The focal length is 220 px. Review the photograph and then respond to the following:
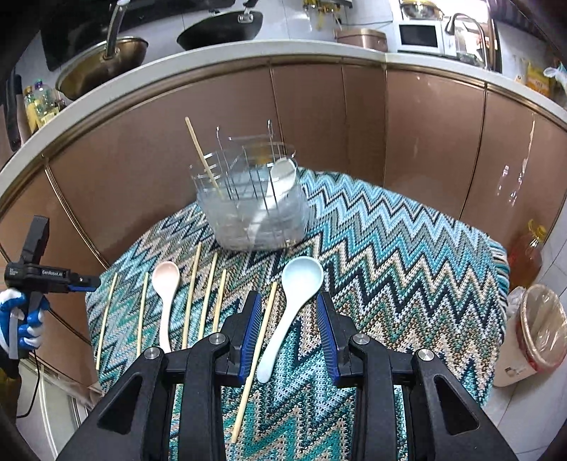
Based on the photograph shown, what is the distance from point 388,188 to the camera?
103.3 centimetres

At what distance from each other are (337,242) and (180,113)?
0.402 m

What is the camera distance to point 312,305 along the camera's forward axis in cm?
23.9

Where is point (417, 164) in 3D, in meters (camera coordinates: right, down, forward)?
(0.583, -0.349, 0.819)

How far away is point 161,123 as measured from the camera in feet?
1.124

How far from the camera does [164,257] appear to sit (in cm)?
33.7

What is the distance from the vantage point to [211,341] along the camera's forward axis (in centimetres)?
7.6

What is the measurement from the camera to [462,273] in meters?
0.224

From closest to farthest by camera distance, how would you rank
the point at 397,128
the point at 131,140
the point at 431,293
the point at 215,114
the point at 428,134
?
the point at 431,293, the point at 131,140, the point at 215,114, the point at 428,134, the point at 397,128

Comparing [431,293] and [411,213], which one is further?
[411,213]

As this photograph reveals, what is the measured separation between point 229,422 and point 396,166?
3.625ft

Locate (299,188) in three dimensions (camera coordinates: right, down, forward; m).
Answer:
(0.015, -0.069, 0.280)

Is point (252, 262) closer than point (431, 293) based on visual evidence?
No

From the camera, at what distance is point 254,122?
48.0cm

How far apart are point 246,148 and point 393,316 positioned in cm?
48.4

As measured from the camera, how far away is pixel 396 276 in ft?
0.812

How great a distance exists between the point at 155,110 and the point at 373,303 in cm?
50.0
